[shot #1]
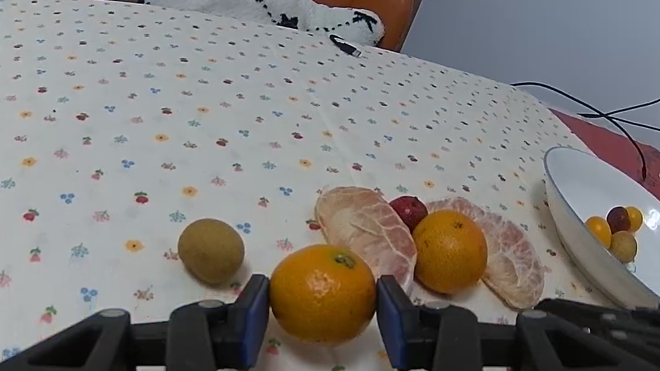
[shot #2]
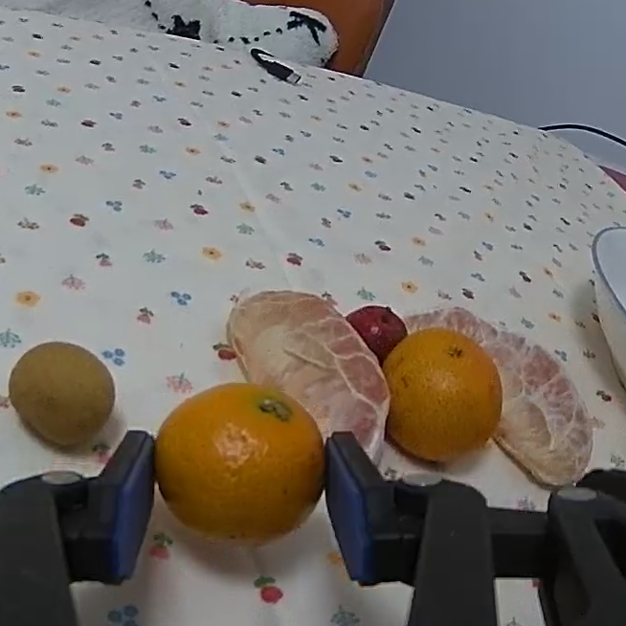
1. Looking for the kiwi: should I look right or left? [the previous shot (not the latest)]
Left.
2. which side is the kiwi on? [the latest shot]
Left.
